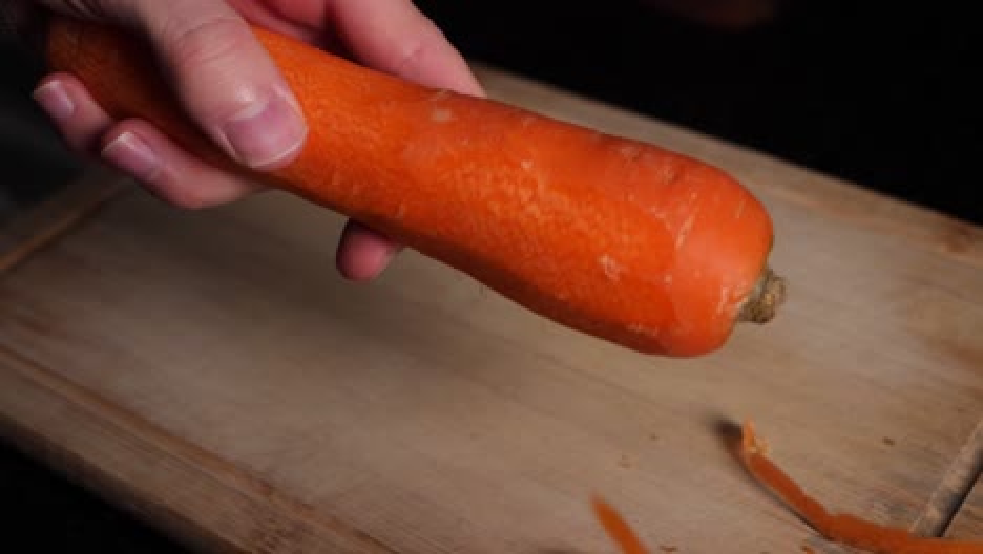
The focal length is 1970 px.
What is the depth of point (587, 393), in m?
0.487
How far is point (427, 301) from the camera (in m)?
0.519
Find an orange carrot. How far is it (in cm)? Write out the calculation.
Location: (496, 196)
Edges: (49, 38), (780, 290)
Size in pixels = sqrt((780 - 49)^2 + (290 - 38)^2) = 773 px
True size ≈ 16.5 cm
Depth = focal length * true size / size in pixels = 1970 * 16.5 / 773 = 42.1 cm
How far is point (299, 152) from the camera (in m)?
0.437
